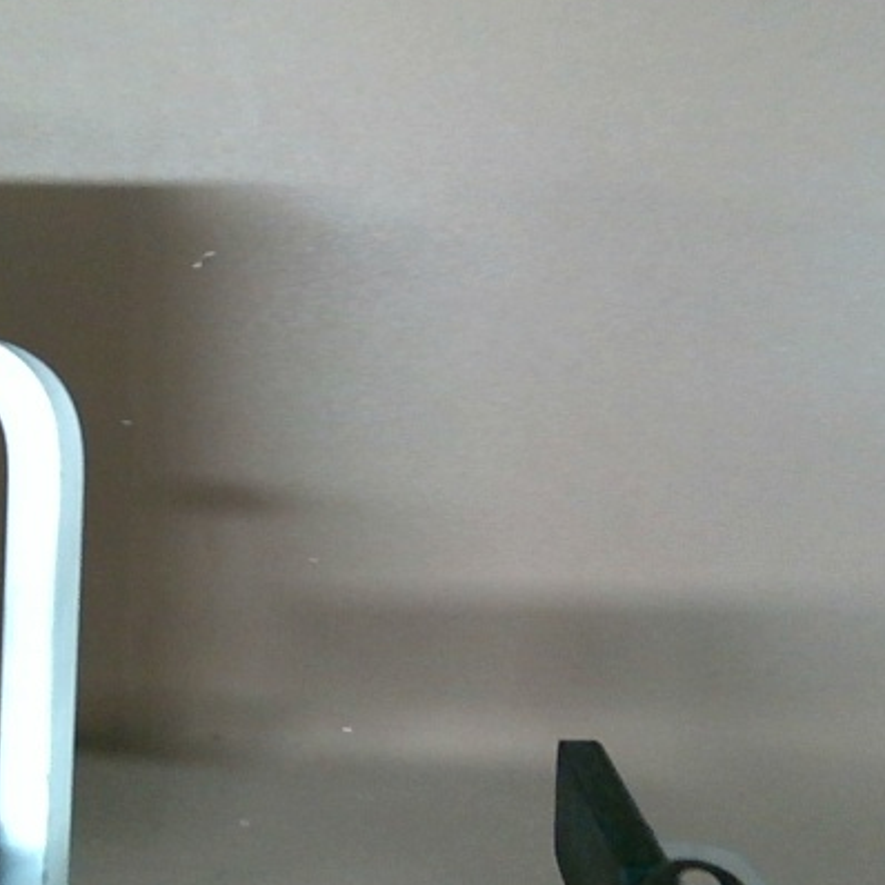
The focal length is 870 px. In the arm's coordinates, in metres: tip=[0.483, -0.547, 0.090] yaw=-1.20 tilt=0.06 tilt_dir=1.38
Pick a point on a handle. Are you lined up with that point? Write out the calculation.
Handle: pixel (32, 405)
Where the gripper would land: (347, 623)
Error right in the picture ~ -0.031 m
Error up in the picture ~ 0.070 m
Picture right, in the arm's axes = (cos(yaw), sin(yaw)) = (cos(-1.20), sin(-1.20)) = (0.362, -0.932)
Picture up, in the arm's axes = (-sin(yaw), cos(yaw)) = (0.932, 0.362)
Move = error right * picture right + error up * picture up = -0.031 * (0.362, -0.932) + 0.070 * (0.932, 0.362) = (0.054, 0.054) m
Target = tip + move = (0.483, -0.547) + (0.054, 0.054) = (0.537, -0.493) m
Distance to move = sqrt(0.054**2 + 0.054**2) = 0.076 m
Lined up (within 0.02 m)? 0.076 >= 0.02, so no
